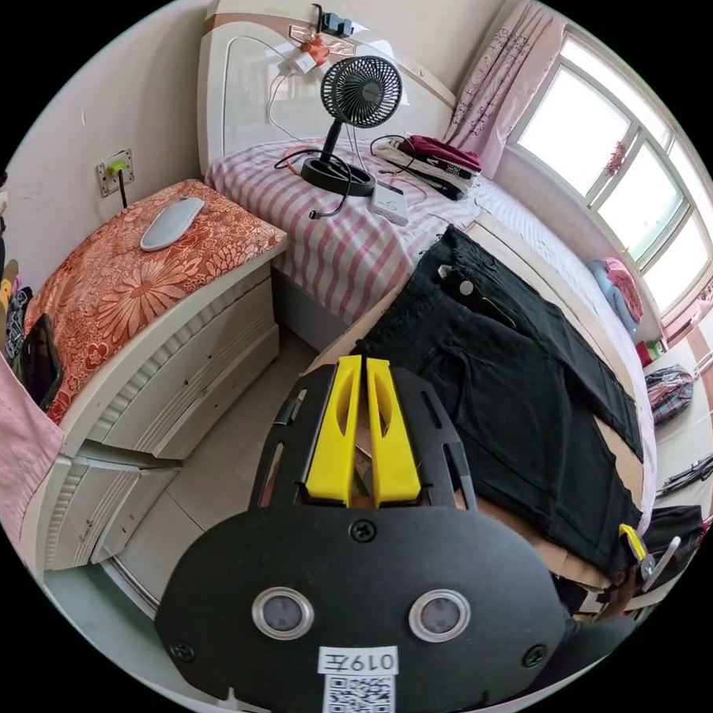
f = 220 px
In the real scene, pixel <534, 367> and pixel <466, 330> are separated by 6.9 inches, point to point.
The distance of pixel <340, 349> from pixel <517, 400> is about 11.8 inches.
The estimated depth of pixel <532, 339> from the camera is 15.2 inches.
From pixel <244, 435> to pixel <170, 297> it is 29.0 inches.
The camera is separated from pixel <517, 400> by 12.1 inches.
The range from the camera to pixel <466, 330> is 13.1 inches.
